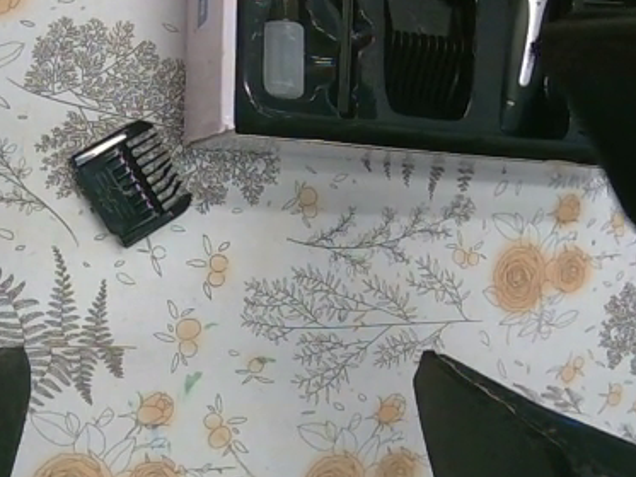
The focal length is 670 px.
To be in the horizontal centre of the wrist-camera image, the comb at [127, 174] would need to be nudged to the right.
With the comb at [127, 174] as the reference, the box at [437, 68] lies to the right in the picture.
